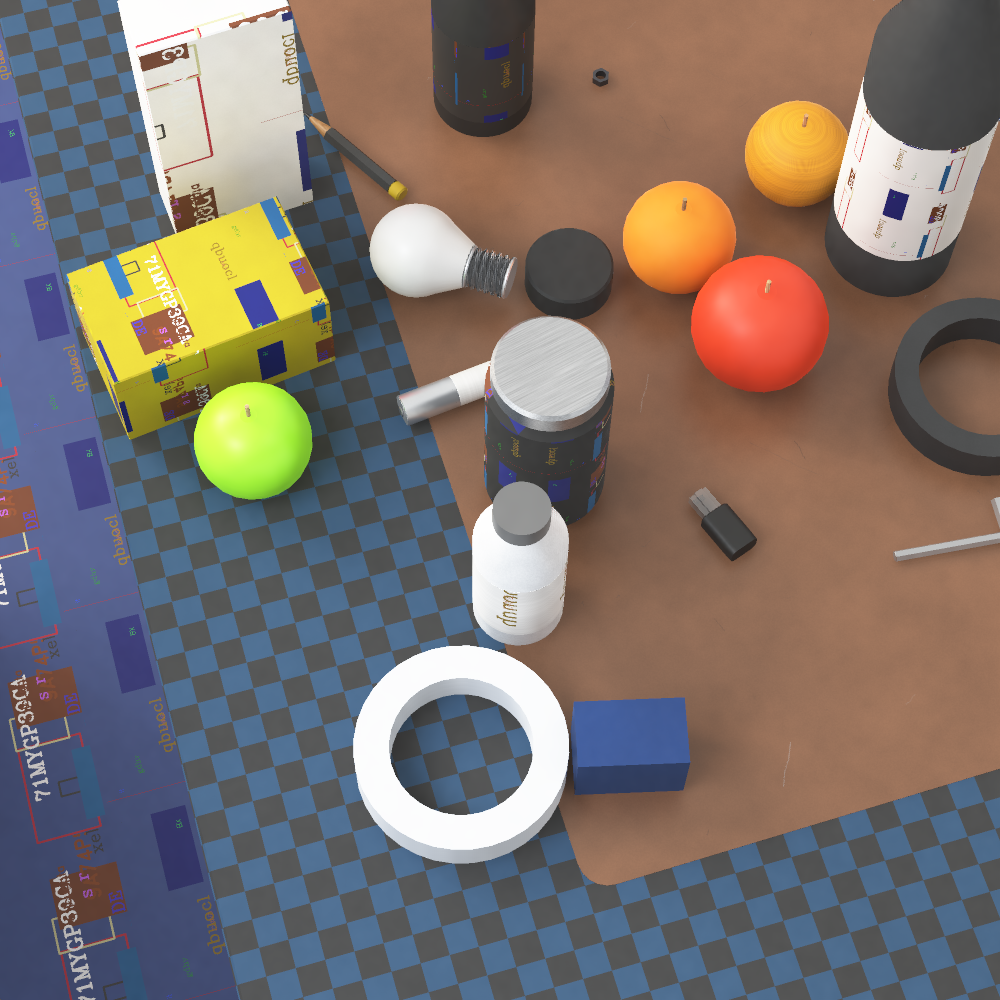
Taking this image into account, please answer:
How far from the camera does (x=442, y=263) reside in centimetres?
130.6

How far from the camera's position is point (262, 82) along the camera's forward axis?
1.254 m

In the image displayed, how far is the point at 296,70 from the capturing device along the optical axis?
1.256 metres

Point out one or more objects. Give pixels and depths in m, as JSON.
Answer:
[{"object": "jar", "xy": [549, 413], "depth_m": 1.164}, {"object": "block", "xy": [629, 746], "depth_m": 1.177}]

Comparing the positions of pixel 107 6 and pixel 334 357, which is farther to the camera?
pixel 107 6

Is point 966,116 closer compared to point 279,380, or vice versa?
point 966,116

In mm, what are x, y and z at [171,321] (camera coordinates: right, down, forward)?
(-181, -98, 1260)

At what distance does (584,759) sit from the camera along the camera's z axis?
1.174 meters

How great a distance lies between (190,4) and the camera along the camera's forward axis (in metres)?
1.211

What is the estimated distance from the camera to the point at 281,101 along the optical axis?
1.276m

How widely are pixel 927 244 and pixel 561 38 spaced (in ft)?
0.922

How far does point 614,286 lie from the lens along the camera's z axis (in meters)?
1.350

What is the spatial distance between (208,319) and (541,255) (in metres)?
0.203

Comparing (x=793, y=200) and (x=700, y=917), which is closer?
(x=700, y=917)

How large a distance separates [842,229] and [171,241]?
1.262 ft

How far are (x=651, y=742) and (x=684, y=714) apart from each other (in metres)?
0.023

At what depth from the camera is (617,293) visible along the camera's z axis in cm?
134.8

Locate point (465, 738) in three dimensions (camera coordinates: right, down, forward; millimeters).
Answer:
(-19, 128, 1226)
